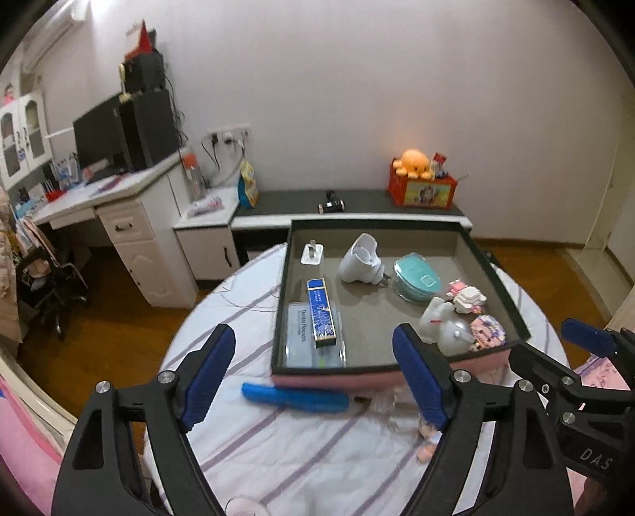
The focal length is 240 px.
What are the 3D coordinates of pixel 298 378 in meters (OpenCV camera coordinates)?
(-0.011, 0.101, 0.194)

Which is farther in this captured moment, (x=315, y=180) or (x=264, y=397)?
(x=315, y=180)

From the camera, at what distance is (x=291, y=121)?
43.04 inches

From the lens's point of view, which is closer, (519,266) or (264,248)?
(264,248)

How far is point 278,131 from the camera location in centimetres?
112.5

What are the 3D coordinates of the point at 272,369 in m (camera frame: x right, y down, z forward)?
(-0.033, 0.091, 0.191)

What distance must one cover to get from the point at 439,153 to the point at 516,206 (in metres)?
0.842

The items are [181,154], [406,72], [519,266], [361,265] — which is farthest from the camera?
[519,266]

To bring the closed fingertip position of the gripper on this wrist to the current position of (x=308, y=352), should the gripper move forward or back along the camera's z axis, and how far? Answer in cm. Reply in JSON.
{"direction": "forward", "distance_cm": 9.2}

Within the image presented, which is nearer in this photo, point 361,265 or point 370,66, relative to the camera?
point 361,265

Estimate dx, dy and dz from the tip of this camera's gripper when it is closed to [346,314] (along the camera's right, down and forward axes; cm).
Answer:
(4.4, 3.0, 16.5)

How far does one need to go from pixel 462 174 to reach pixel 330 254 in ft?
4.381

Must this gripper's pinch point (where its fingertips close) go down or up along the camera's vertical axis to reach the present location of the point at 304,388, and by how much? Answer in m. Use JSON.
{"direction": "down", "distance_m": 0.085}

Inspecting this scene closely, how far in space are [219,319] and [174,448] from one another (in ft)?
0.875

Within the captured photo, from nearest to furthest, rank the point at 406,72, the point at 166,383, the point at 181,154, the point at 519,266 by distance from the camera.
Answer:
1. the point at 166,383
2. the point at 406,72
3. the point at 181,154
4. the point at 519,266

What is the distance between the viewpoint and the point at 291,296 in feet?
1.011

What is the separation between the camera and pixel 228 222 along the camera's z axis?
1.043 metres

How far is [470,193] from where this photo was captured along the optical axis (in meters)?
1.299

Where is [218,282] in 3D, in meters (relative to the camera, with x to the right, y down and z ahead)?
(-0.515, 0.117, 1.284)

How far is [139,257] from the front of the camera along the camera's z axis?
96.3 cm

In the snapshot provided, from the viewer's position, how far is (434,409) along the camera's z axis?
62 millimetres

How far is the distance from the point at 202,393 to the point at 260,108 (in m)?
1.286

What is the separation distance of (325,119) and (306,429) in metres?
1.252

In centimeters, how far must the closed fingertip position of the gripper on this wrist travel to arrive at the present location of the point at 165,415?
9.1

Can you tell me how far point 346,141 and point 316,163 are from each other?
20.3 cm

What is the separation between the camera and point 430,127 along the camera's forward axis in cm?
107.0

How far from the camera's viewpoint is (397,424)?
0.615 ft
